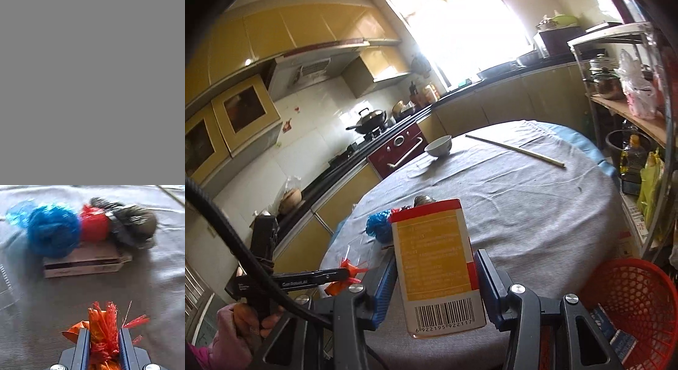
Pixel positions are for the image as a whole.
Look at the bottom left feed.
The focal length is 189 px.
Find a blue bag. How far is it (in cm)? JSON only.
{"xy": [53, 230], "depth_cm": 19.9}
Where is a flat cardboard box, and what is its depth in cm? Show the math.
Location: (85, 260)
Endpoints: (43, 262), (129, 254)
Size in the image = sqrt((129 - 43)^2 + (262 - 254)^2) = 86 px
Real size ≈ 12.0 cm
Distance = focal length * real size / size in the image = 189 * 12.0 / 86 = 26.4 cm
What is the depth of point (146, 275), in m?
0.278
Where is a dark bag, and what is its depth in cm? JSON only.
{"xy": [132, 222], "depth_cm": 23.2}
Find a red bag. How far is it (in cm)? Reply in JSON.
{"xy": [94, 223], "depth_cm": 22.2}
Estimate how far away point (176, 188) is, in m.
0.506
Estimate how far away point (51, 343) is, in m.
0.196
